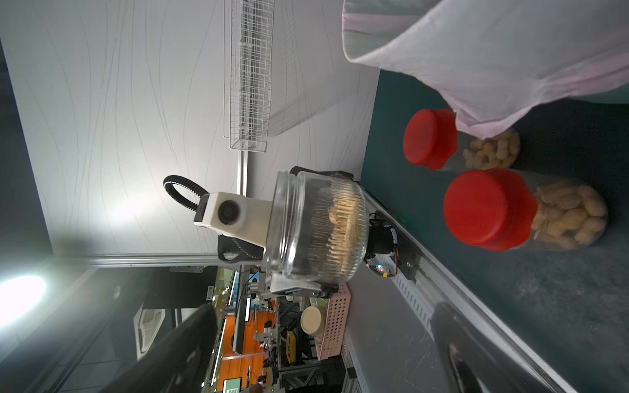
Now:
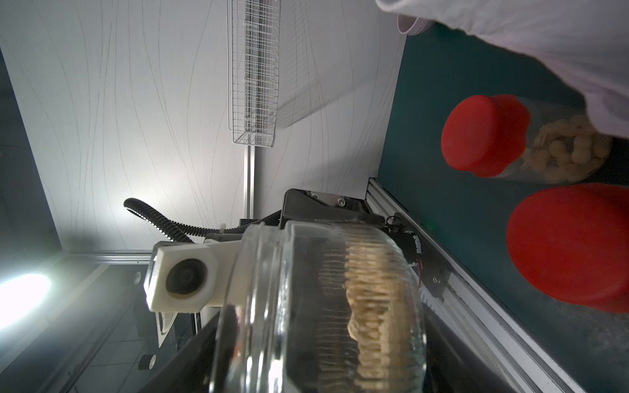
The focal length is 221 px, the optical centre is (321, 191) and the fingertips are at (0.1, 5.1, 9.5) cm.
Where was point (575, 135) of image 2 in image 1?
[498, 139]
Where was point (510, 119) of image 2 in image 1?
[446, 126]
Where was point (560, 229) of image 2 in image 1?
[471, 197]
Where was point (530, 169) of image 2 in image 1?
[472, 165]
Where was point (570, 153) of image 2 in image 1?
[496, 152]
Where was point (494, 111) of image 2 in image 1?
[435, 120]
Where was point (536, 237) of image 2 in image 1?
[459, 205]
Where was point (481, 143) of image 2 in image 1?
[428, 143]
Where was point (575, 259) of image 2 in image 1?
[477, 215]
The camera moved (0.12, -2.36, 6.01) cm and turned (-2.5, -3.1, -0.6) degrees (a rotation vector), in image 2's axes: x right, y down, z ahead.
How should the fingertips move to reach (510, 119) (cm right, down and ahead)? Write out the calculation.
In image 1: (446, 126)
Lens distortion: small
With the camera's turn undone = (446, 126) rotated by (2.5, 3.1, 0.6) degrees = (465, 114)
Shift in x = 465 - 510 = -45 px
Pixels from centre = 465 - 321 = 144 px
Depth = (focal length * move right - pixels from centre * move ahead) / shift = (221 * 0.12 - 144 * 6.01) / (-45) = (26.52 - 865.44) / (-45) = -838.92 / (-45) = 18.6 cm
Right of the camera ~ 15.9 cm
Down from the camera ~ -5.6 cm
Offset = (right, down, depth) - fingertips = (15.9, -5.6, 18.6) - (0.1, 5.1, 9.5) = (15.8, -10.7, 9.1) cm
Between the fingers? no
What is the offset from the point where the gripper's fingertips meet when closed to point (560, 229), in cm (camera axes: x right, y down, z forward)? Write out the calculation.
In image 1: (471, 197)
Lens distortion: small
With the camera's turn undone = (471, 197) rotated by (2.5, 3.1, 0.6) degrees = (489, 189)
Shift in x = 489 - 560 = -71 px
Pixels from centre = 489 - 321 = 168 px
Depth = (focal length * move right - pixels from centre * move ahead) / shift = (221 * 0.12 - 168 * 6.01) / (-71) = (26.52 - 1009.68) / (-71) = -983.16 / (-71) = 13.8 cm
Right of the camera = (x - centre x) * depth / focal length = (560 - 321) * 13.8 / 221 = 14.9 cm
Down from the camera = (y - centre y) * depth / focal length = (229 - 191) * 13.8 / 221 = 2.4 cm
Offset = (right, down, depth) - fingertips = (14.9, 2.4, 13.8) - (0.1, 5.1, 9.5) = (14.8, -2.7, 4.3) cm
Between the fingers? no
